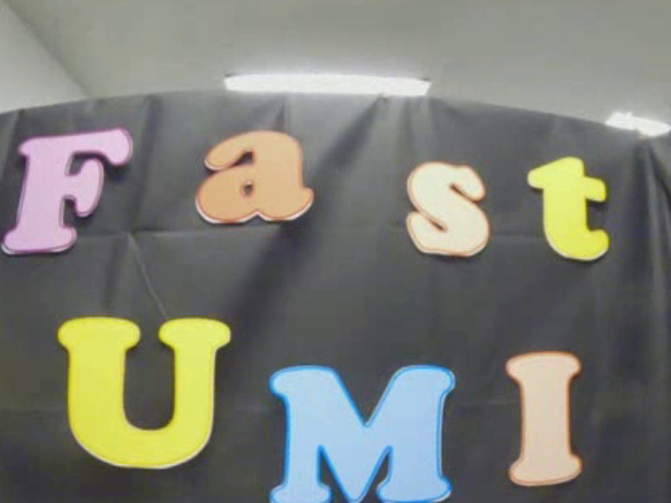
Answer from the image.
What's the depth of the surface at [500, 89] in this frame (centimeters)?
318.9 centimeters.

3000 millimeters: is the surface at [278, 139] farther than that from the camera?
No.

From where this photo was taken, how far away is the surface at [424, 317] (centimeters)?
107.9 centimeters.

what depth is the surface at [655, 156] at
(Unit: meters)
1.313 meters.

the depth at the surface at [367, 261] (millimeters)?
1114 millimeters.

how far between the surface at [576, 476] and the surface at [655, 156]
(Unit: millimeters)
1055 millimeters.

